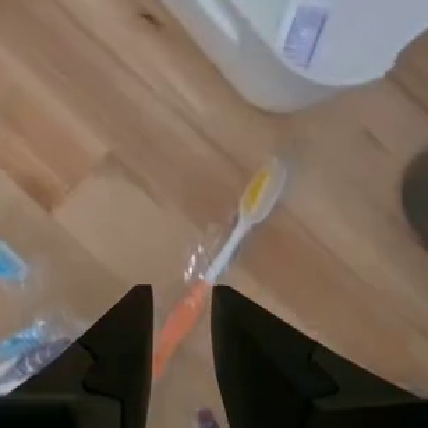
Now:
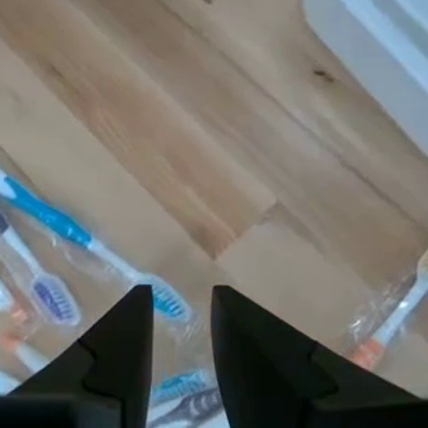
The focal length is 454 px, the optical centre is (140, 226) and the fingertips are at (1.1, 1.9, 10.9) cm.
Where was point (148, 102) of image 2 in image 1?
out of view
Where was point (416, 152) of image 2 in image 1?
[237, 95]
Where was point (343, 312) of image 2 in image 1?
[176, 256]
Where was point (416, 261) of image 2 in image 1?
[237, 202]
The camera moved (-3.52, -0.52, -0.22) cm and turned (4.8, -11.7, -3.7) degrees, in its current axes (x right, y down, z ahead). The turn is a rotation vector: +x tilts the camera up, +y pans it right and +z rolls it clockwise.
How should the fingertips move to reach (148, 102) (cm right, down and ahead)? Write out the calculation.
Match in image 1: out of view, so can't triangulate
Estimated depth ≈ 24.4 cm
Right of the camera = (x − centre x) × depth / focal length = (148 − 140) × 24.4 / 454 = 0.4 cm
Down from the camera = (y − centre y) × depth / focal length = (102 − 226) × 24.4 / 454 = -6.7 cm
Offset = (right, down, depth) − fingertips = (0.4, -6.7, 24.4) − (1.1, 1.9, 10.9) = (-0.7, -8.6, 13.5) cm
Between the fingers? no
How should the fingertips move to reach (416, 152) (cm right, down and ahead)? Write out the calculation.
Match in image 1: (237, 95)
Lens distortion: small
Without the rotation = (237, 95) rotated by (-4.8, 11.7, 3.7) degrees = (344, 138)
Shift in x = 344 − 416 = -72 px
Pixels from centre = 344 − 140 = 204 px
Depth = (focal length × move right − pixels from centre × move ahead) / shift = (454 × (-3.52) − 204 × (-0.22)) / (-72) = (-1598.08 − (-44.88)) / (-72) = -1553.2 / (-72) = 21.6 cm
Right of the camera = (x − centre x) × depth / focal length = (416 − 140) × 21.6 / 454 = 13.1 cm
Down from the camera = (y − centre y) × depth / focal length = (152 − 226) × 21.6 / 454 = -3.5 cm
Offset = (right, down, depth) − fingertips = (13.1, -3.5, 21.6) − (1.1, 1.9, 10.9) = (12.0, -5.4, 10.7) cm
Between the fingers? no
